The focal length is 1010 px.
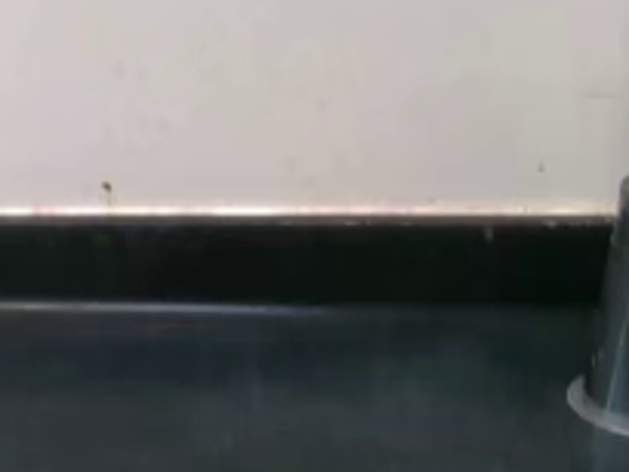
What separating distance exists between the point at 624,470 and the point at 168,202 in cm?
24.3

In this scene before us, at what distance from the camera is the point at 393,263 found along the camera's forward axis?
50.5 cm

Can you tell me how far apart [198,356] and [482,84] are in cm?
18.2

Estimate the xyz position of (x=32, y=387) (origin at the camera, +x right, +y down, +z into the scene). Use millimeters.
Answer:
(-123, 66, 428)

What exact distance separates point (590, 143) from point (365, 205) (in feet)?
0.341

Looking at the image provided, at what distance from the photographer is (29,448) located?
1.266 feet

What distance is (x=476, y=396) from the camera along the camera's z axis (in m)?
0.440

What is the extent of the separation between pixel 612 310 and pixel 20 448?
233 mm

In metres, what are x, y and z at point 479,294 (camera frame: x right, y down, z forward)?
(0.075, 0.029, 0.511)

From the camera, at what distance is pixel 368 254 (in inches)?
19.83

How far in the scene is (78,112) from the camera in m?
0.499

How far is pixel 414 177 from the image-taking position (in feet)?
1.700

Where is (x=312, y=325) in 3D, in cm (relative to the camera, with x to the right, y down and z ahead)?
(-0.2, 4.3, 49.4)

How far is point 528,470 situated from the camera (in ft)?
1.291

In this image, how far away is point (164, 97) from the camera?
19.61 inches

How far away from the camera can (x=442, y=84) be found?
0.503m

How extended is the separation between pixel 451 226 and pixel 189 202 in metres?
0.126

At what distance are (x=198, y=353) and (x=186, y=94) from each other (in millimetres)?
128
